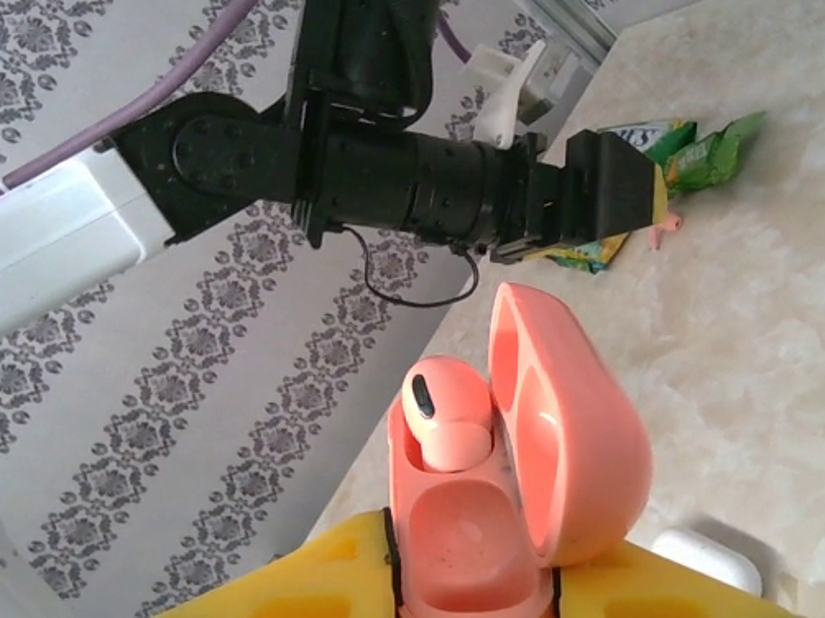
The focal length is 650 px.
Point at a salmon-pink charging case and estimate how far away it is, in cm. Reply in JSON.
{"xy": [561, 488], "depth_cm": 7.4}
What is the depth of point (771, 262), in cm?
38.5
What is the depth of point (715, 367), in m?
0.38
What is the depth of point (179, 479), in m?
0.71
